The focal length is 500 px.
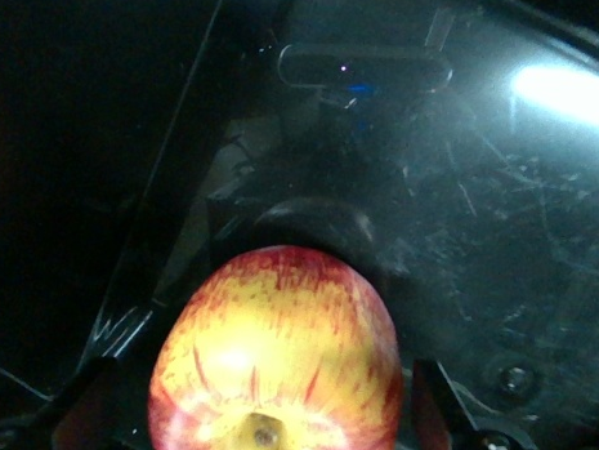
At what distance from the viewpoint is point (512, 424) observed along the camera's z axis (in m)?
0.186

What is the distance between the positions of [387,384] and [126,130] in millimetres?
101

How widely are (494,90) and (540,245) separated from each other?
0.053 m

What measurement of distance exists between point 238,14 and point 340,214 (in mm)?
74

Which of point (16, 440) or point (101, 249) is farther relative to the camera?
point (101, 249)

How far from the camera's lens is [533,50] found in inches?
5.79

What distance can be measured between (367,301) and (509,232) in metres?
0.059

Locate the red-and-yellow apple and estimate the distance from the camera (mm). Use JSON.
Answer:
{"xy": [266, 334], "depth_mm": 117}

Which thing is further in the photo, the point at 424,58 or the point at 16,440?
the point at 424,58

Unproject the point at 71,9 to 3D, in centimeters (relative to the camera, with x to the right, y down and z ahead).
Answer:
(-4.6, -4.3, 9.7)

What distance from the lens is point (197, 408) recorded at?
0.122 metres

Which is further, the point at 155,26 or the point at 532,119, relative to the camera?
the point at 532,119

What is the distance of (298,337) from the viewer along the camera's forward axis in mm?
117

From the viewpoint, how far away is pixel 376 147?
0.535 feet

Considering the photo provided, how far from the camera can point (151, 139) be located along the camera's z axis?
165mm

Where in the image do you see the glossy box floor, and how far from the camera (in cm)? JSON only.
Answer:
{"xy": [550, 205], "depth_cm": 16.0}

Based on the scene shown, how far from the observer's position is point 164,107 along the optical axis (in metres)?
0.160

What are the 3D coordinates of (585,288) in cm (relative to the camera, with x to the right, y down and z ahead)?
(9.5, 2.1, 16.7)

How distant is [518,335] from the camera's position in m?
0.175
